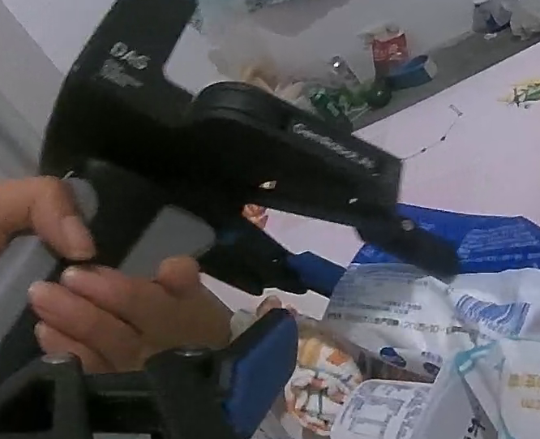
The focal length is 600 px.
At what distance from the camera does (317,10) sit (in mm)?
1907

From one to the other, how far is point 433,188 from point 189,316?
0.813 feet

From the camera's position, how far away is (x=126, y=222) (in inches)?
9.78

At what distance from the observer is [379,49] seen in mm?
1898

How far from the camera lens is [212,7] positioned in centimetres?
203.6

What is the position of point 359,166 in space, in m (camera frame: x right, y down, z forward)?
(0.035, -0.020, 0.235)

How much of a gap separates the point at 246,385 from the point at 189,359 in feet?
0.036

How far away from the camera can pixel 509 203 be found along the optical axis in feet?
1.201

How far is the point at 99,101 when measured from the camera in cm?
23.1

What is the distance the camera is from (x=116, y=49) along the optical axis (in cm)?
23.7

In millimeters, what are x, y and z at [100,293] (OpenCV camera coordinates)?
(-66, 28, 226)

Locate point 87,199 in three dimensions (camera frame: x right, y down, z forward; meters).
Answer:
(-0.075, -0.008, 0.243)

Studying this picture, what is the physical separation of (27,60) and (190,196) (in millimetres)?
1702

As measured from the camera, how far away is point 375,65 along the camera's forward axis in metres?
1.918

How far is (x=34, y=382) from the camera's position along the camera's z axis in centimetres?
9.0

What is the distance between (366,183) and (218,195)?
0.065 m
